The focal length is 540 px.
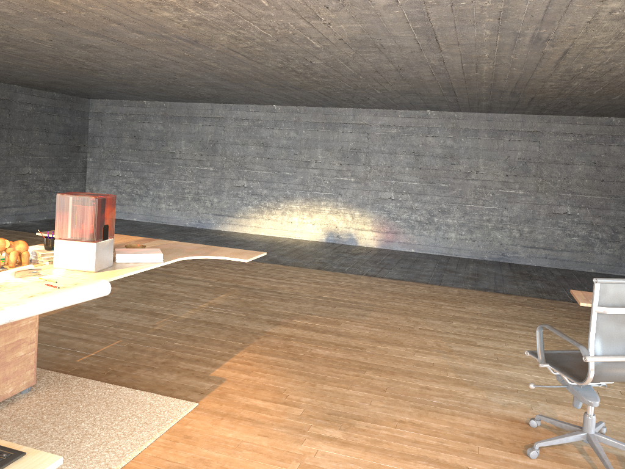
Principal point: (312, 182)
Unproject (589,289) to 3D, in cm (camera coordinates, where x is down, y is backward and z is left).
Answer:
(152, -761, -391)

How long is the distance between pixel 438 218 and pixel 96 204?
23.1 ft

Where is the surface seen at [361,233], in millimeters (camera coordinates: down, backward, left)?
(976, -10224, -921)

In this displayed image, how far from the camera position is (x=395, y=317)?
532cm

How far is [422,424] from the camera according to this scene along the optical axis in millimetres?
3150

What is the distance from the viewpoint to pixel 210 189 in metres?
11.2

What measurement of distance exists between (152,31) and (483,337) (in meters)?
3.99

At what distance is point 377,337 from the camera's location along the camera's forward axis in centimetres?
467

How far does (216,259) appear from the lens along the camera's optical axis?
7.60 meters

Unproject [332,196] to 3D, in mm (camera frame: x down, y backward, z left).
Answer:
(285, -10380, -382)

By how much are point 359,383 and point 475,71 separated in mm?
3412

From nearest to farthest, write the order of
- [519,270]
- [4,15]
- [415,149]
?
[4,15] < [519,270] < [415,149]

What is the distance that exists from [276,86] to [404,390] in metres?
5.12

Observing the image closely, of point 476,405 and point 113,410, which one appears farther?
point 476,405

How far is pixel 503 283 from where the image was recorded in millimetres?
7687

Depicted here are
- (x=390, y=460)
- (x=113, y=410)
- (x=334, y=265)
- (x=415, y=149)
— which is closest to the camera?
(x=390, y=460)

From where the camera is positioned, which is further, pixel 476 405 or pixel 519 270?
pixel 519 270

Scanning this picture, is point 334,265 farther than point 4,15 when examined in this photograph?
Yes

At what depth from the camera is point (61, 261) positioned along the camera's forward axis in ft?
10.7

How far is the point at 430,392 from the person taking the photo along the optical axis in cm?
360

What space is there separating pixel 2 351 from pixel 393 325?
10.7 ft

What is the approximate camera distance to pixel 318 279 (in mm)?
6785

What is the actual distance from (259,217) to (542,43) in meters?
7.45
